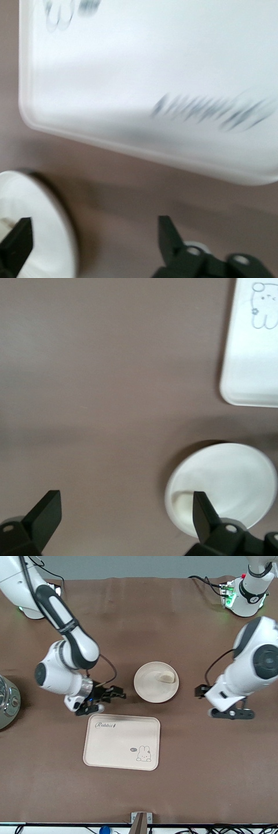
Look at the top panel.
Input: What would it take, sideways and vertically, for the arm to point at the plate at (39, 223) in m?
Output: Shift it 0.08 metres to the left and 0.07 metres down.
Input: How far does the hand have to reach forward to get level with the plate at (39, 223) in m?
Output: 0.13 metres from the fingertips.
